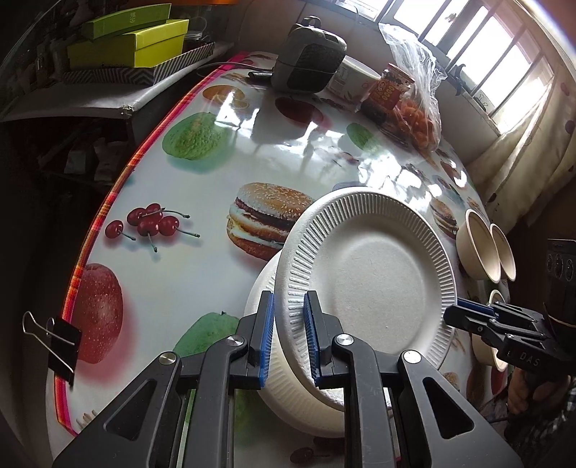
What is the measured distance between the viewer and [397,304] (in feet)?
0.514

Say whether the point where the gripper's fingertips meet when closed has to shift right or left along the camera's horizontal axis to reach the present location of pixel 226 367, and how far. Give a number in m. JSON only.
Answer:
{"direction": "left", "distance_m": 0.020}

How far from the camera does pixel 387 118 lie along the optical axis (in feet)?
1.370

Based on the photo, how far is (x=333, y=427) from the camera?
0.114m

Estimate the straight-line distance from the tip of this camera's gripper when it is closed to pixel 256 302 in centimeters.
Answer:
2.8

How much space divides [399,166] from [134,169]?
388 mm

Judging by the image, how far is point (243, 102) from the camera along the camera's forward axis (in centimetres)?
27.5

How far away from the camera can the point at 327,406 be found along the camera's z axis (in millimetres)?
122

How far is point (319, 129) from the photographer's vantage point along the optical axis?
0.298m

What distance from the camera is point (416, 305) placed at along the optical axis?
0.533 feet

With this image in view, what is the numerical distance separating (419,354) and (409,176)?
1.147 feet

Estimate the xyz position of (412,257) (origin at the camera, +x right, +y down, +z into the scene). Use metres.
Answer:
(0.114, 0.014, 0.178)

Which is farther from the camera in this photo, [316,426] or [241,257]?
[241,257]

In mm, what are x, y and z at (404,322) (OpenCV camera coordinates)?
(95, 65, 153)

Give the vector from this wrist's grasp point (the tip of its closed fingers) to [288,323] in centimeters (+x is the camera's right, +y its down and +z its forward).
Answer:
(0.1, 1.0, -1.4)

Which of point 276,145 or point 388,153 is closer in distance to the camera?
point 276,145

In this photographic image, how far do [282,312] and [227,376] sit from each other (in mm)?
59

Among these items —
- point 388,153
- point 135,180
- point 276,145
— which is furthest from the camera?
point 388,153

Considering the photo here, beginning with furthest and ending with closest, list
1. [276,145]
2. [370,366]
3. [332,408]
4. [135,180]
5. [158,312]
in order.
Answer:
[276,145] > [135,180] > [158,312] > [332,408] > [370,366]

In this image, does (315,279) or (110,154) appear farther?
(110,154)

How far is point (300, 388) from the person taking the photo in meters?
0.126

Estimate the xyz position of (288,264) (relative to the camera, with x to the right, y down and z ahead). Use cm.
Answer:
(0.1, 1.3, 12.8)

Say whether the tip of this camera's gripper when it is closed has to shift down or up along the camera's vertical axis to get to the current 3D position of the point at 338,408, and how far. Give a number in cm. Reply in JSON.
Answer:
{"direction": "down", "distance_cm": 7.0}

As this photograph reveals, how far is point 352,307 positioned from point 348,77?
445 millimetres

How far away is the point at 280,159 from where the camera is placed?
23.9cm

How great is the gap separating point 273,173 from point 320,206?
99mm

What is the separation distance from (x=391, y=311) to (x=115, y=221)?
0.240 m
